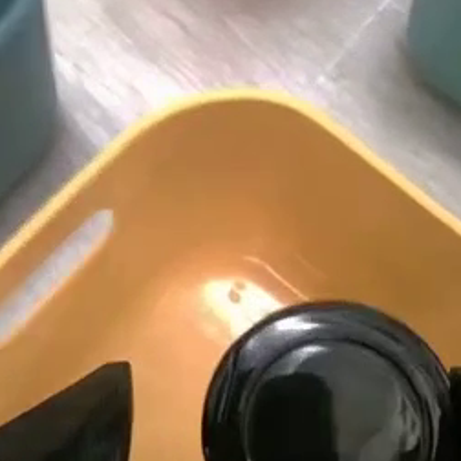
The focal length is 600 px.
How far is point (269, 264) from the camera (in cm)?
20.9
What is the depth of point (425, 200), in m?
0.139
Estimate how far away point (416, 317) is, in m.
0.176
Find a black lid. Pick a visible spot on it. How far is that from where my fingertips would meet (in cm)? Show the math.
Where the fingertips would meet: at (293, 388), depth ≈ 10.9 cm
Black lid: at (326, 418), depth ≈ 9.7 cm
Forward = object depth − fingertip depth = 9.7 − 10.9 = -1.2 cm
Right of the fingertips ≈ 0.4 cm
Down from the fingertips ≈ 0.3 cm
Distance = √(forward² + right² + down²) = √((-1.2)² + 0.4² + 0.3²) = 1.3 cm
